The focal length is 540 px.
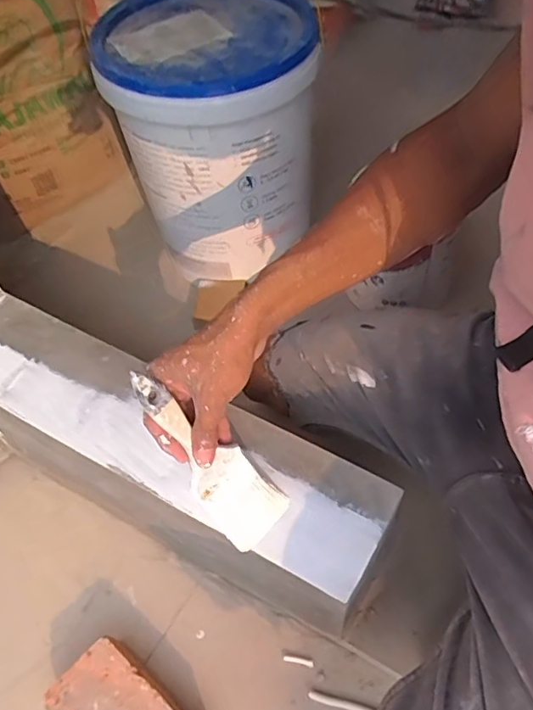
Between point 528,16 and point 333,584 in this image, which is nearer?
point 528,16

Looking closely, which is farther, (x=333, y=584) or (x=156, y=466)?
(x=156, y=466)

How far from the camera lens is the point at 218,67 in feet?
2.423

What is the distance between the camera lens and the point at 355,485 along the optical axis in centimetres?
53.0

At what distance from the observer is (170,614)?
2.244 feet

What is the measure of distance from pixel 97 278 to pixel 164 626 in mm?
697

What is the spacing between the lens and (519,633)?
0.358 meters

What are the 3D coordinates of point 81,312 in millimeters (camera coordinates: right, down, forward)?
(-358, -78, 1080)

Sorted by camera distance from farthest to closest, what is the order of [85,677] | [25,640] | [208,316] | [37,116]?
[37,116] → [208,316] → [25,640] → [85,677]

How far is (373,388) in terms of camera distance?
1.896ft

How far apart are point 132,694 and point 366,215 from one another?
0.577 metres

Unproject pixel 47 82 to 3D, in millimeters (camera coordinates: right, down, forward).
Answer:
(-380, -469, 1010)

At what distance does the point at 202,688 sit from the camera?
630 mm

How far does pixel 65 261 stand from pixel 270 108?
0.559 metres

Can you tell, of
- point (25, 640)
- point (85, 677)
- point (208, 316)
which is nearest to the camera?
point (85, 677)

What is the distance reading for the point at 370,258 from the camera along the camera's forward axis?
47.1 centimetres

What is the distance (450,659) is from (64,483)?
0.613 metres

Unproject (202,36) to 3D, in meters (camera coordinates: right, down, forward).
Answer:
(-0.087, -0.442, 0.805)

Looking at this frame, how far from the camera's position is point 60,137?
1.031 m

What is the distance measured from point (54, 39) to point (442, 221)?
85.6 centimetres

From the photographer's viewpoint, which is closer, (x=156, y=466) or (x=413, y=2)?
(x=156, y=466)

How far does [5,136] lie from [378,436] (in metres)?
0.834

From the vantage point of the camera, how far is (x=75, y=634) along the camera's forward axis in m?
0.671
